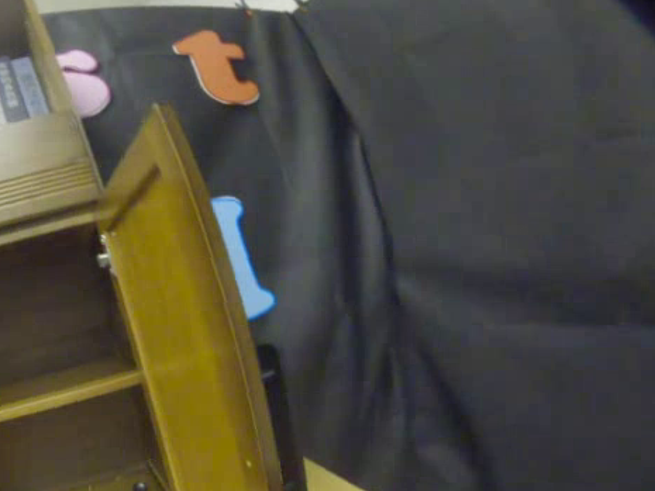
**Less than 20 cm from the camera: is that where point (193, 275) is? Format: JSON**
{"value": false}

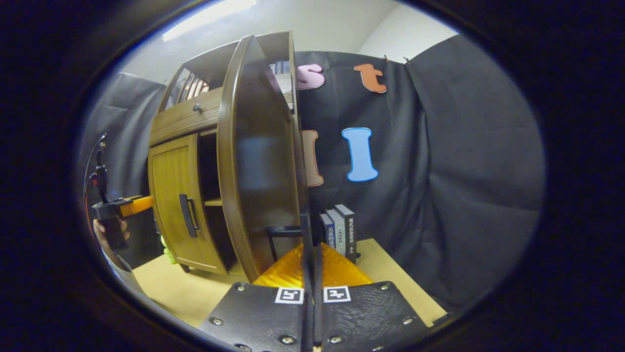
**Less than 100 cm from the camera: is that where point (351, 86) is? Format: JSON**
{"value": true}

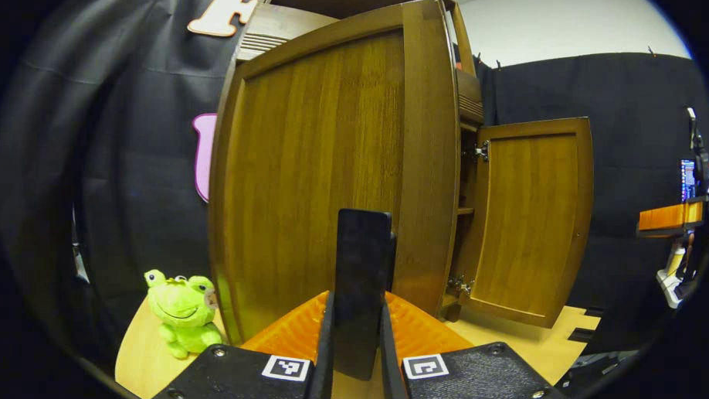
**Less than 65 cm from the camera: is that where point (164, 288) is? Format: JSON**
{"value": true}

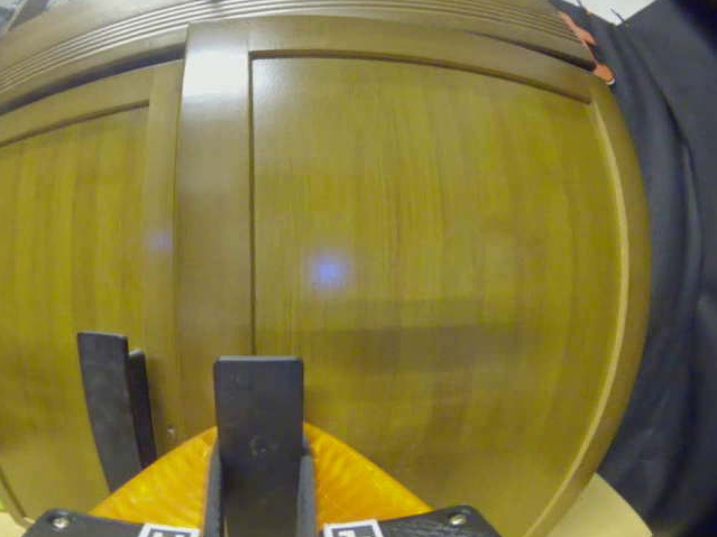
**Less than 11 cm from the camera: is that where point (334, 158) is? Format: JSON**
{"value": false}

